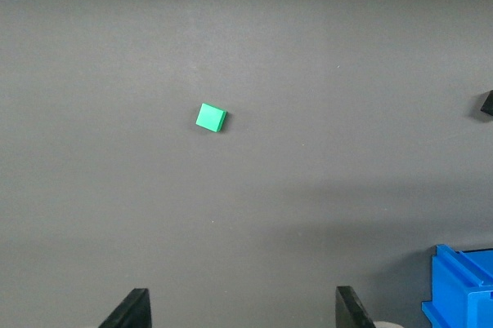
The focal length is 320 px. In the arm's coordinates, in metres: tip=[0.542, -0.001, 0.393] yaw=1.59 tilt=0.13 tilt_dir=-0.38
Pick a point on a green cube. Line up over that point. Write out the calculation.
Green cube: at (212, 117)
Where the gripper would land: (270, 176)
Error right in the picture ≈ -0.088 m
Error up in the picture ≈ 0.101 m
Picture right, in the arm's axes = (cos(yaw), sin(yaw)) = (cos(1.59), sin(1.59)) = (-0.019, 1.000)
Picture up, in the arm's axes = (-sin(yaw), cos(yaw)) = (-1.000, -0.019)
Move = error right × picture right + error up × picture up = -0.088 × (-0.019, 1.000) + 0.101 × (-1.000, -0.019) = (-0.099, -0.090) m
Goal = tip + move = (0.542, -0.001) + (-0.099, -0.090) = (0.443, -0.091) m
Length of the move = √((-0.099)² + (-0.090)²) = 0.134 m
Lined up already (within 0.02 m)? 0.134 ≥ 0.02, so no
